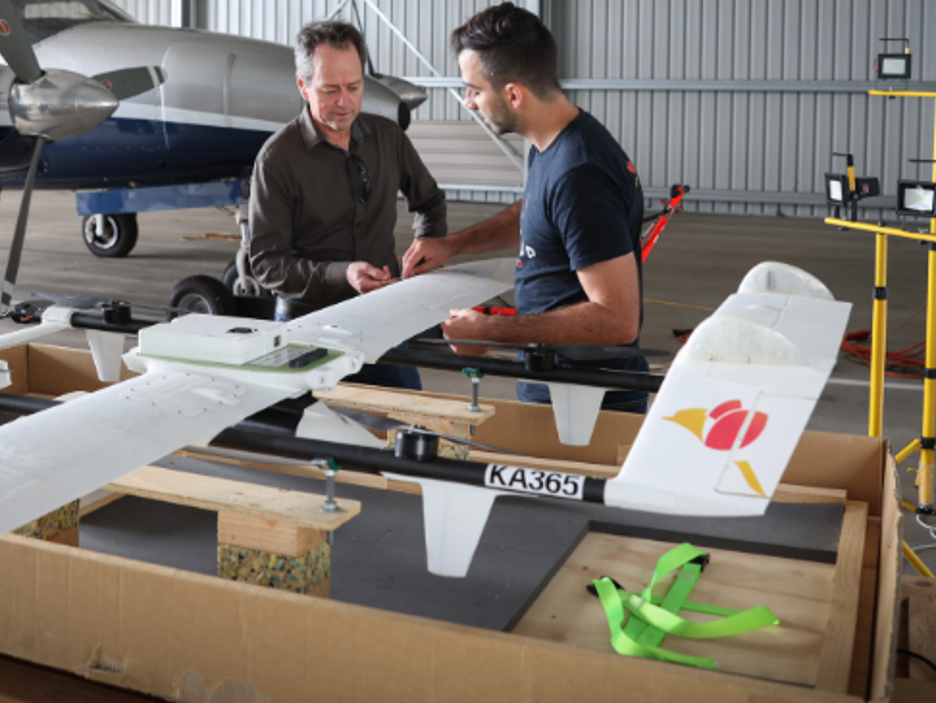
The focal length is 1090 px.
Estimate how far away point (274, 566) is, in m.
2.019
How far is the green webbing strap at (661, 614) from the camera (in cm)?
204.3
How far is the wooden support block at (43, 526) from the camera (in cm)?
236.9
